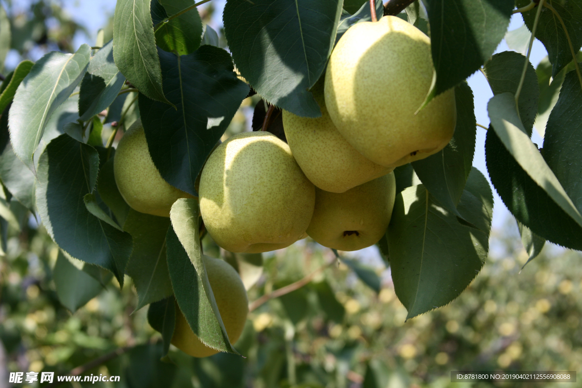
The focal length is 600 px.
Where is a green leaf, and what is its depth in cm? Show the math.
Location: (194, 277)
Edge pixels: (174, 203), (212, 347)
Size in the image = sqrt((212 - 174)**2 + (347 - 203)**2) = 149 px
Real size ~ 9.2 cm
Distance = focal length * real size / size in the image = 600 * 9.2 / 149 = 37.0 cm
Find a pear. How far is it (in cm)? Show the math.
Location: (387, 93)
Edge pixels: (358, 23), (415, 159)
Size in the image = sqrt((415 - 358)**2 + (159 - 23)**2) = 147 px
Real size ~ 7.8 cm
Distance = focal length * real size / size in the image = 600 * 7.8 / 147 = 31.8 cm
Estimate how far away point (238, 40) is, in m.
0.38
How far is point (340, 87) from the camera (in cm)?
32.6
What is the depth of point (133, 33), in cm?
37.3
